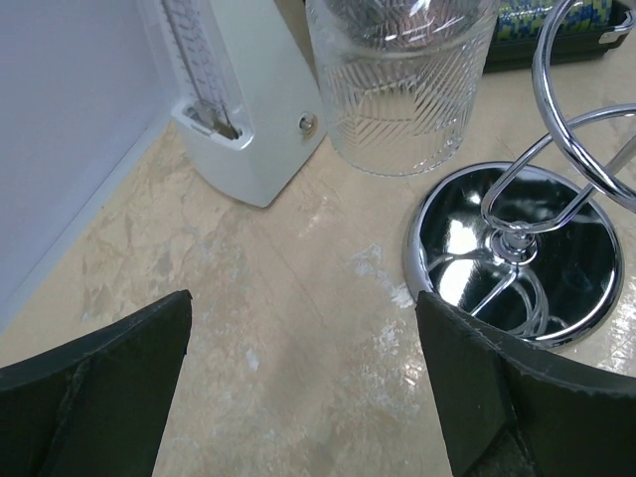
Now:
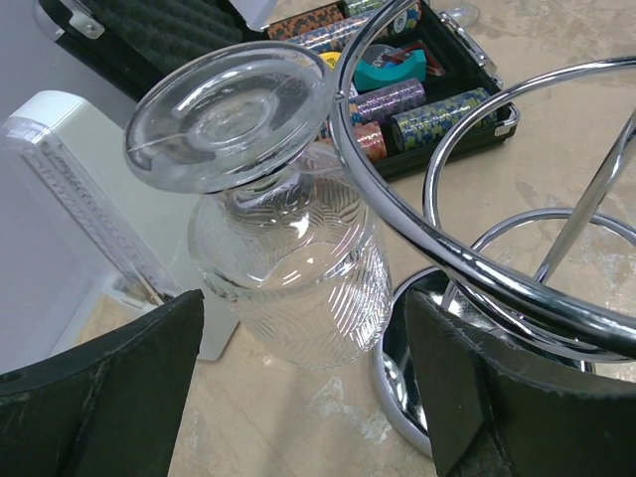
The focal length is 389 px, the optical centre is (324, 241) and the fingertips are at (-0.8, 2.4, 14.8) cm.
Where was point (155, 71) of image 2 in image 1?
out of view
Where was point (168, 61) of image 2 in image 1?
out of view
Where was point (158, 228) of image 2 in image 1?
[244, 49]
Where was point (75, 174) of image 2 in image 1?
out of view
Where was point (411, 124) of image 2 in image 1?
[512, 12]
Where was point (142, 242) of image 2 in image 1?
[227, 60]
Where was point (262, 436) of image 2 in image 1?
[297, 280]
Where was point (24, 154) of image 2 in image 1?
out of view
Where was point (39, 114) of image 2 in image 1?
out of view
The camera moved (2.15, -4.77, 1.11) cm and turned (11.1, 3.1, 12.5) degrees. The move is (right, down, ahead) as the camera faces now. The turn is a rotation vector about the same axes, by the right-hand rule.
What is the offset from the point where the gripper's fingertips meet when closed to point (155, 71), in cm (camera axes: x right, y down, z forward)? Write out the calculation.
Match in image 1: out of view, so can't triangulate
Estimated depth: about 23.6 cm
Right of the camera: about -10.4 cm
Down from the camera: about -10.5 cm
From the fingertips = (right, down, depth) - fingertips = (-10.4, -10.5, 23.6) - (-0.8, 2.4, 14.8) = (-9.6, -12.9, 8.8) cm
Between the fingers? no
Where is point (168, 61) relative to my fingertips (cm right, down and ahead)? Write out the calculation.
Match in image 1: out of view, so can't triangulate
Estimated depth: about 28.1 cm
Right of the camera: about -11.4 cm
Down from the camera: about -13.2 cm
From the fingertips = (right, down, depth) - fingertips = (-11.4, -13.2, 28.1) - (-0.8, 2.4, 14.8) = (-10.6, -15.6, 13.3) cm
Between the fingers? no
